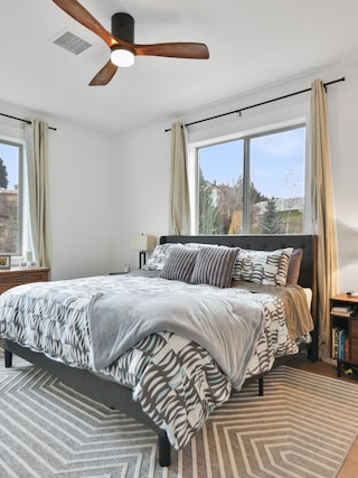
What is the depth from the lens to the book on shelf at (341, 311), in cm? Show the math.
Opposite edges: (331, 311), (352, 312)
Actual size across the view ≈ 18.9 cm
Size in pixels = √((352 - 331)² + (312 - 311)²) = 21 px
Focal length ≈ 340 px
Depth = focal length × actual size / size in pixels = 340 × 18.9 / 21 = 306.0 cm
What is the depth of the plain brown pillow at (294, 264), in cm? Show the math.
Opposite edges: (297, 248), (291, 284)
Actual size across the view ≈ 36.1 cm
Size in pixels = √((297 - 291)² + (284 - 248)²) = 36 px
Depth = focal length × actual size / size in pixels = 340 × 36.1 / 36 = 340.9 cm
